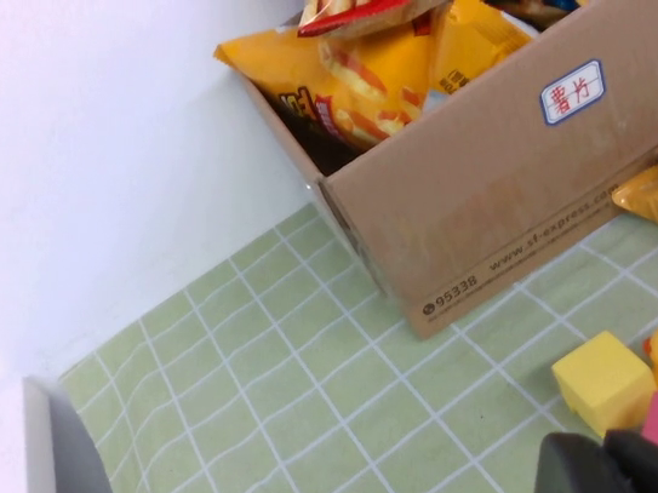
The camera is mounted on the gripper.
Question: 0.92 in wide hole, the yellow cube pass or not
A: Yes
B: No
Answer: B

